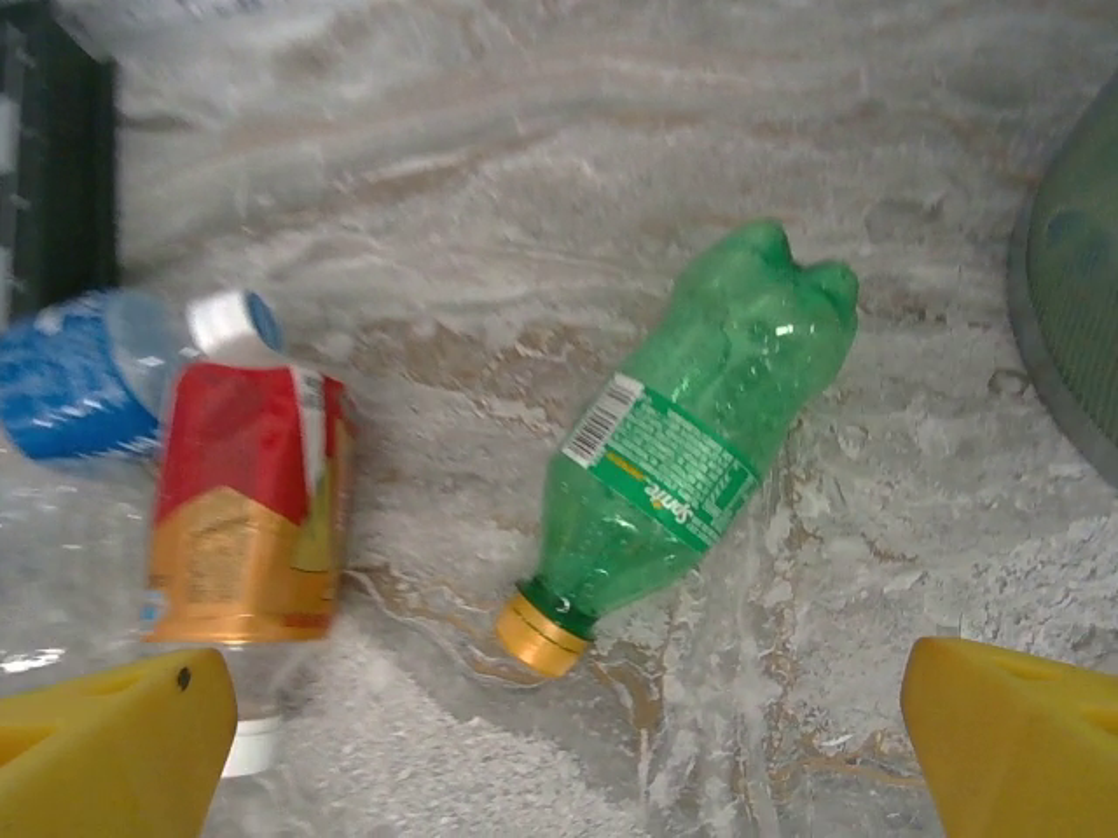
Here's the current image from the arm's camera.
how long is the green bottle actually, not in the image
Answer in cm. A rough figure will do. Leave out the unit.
15

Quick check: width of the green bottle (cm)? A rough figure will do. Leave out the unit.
6

